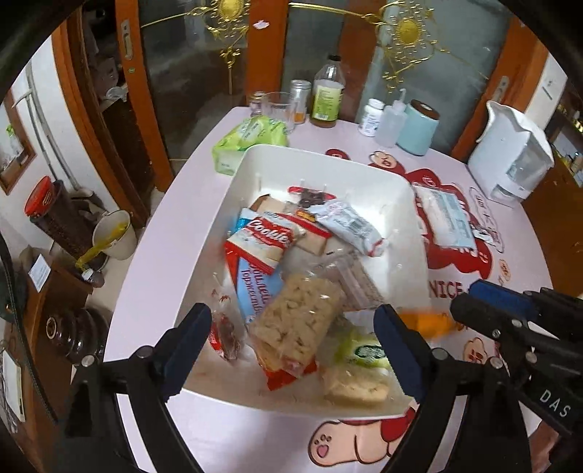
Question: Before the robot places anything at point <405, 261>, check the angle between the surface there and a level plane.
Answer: 88°

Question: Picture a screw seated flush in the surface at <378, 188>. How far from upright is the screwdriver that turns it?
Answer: 87°

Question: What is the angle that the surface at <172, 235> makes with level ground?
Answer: 0°

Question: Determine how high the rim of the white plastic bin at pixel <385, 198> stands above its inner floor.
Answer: 82 mm

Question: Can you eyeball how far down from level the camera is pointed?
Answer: 56°

